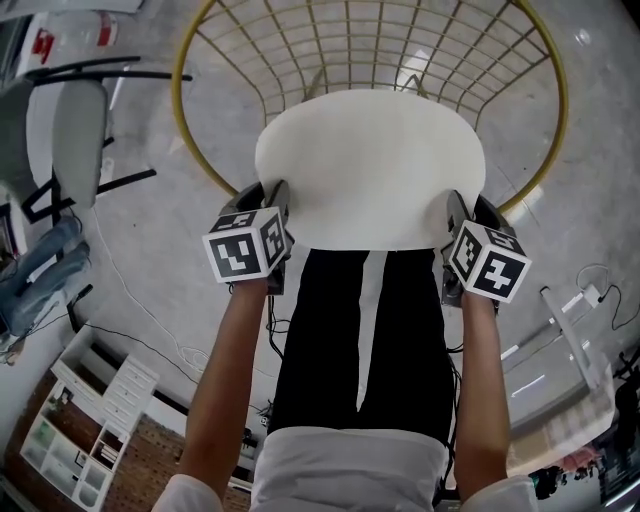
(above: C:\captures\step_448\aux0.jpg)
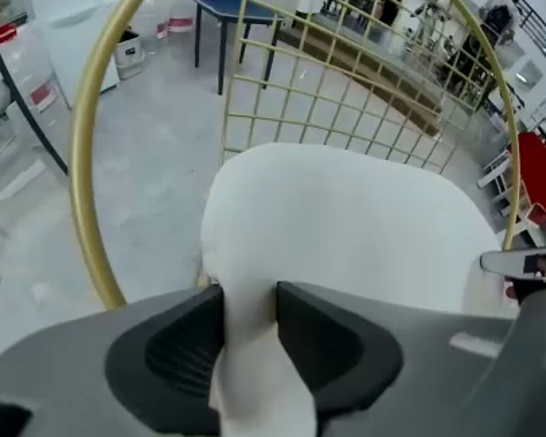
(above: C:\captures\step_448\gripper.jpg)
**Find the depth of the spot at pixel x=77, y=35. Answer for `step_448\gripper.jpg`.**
38.5 cm

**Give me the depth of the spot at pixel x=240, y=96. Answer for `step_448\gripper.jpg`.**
97.5 cm

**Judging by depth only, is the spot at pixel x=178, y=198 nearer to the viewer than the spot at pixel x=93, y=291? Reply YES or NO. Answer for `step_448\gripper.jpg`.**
NO

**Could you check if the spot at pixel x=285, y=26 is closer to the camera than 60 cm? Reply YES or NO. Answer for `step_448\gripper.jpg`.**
NO

